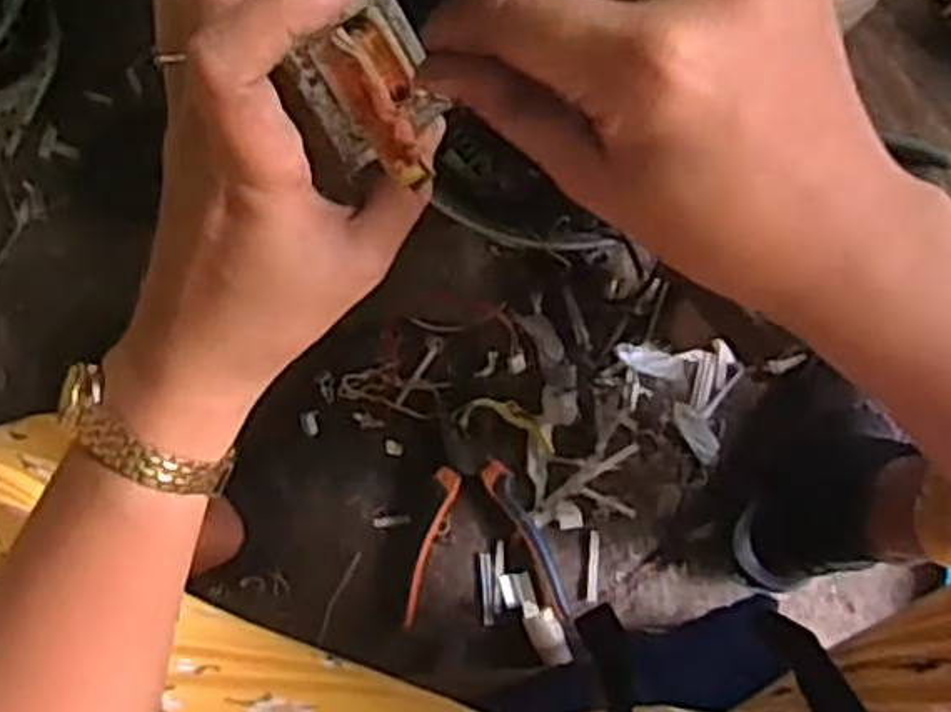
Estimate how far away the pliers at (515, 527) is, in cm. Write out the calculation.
Opposite edges: (449, 439), (574, 650)
Real size parallel to the image plane ≈ 19.4 cm
Size in the image = √((574 - 449)² + (650 - 439)²) = 245 px
Focal length ≈ 1010 px
Distance from the camera = focal length × real size / size in the image = 1010 × 19.4 / 245 = 80.0 cm
